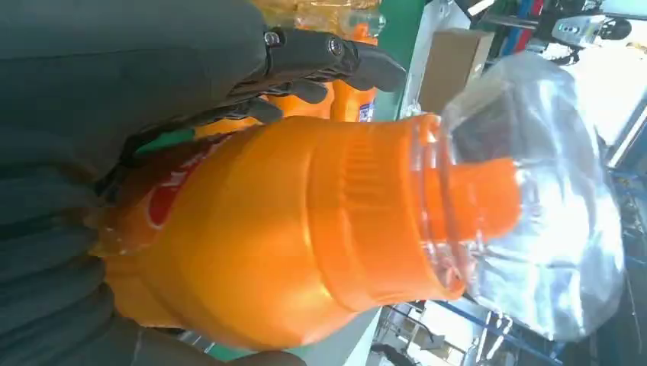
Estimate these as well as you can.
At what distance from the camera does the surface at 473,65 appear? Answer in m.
0.832 meters
